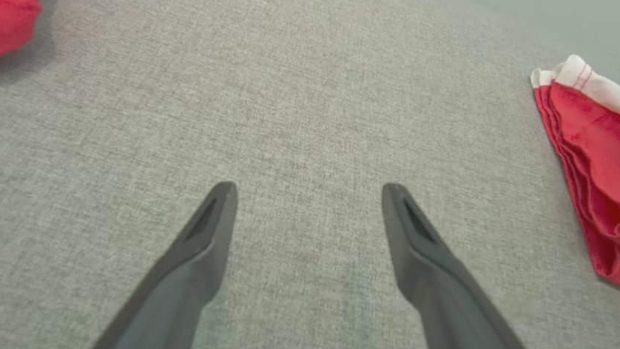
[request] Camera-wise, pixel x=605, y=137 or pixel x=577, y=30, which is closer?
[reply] Pixel x=605, y=137.
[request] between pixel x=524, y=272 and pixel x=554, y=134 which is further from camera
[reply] Pixel x=554, y=134.
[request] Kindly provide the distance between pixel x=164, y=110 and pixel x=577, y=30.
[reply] 30.3 inches.
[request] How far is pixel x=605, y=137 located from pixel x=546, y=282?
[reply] 4.2 inches.
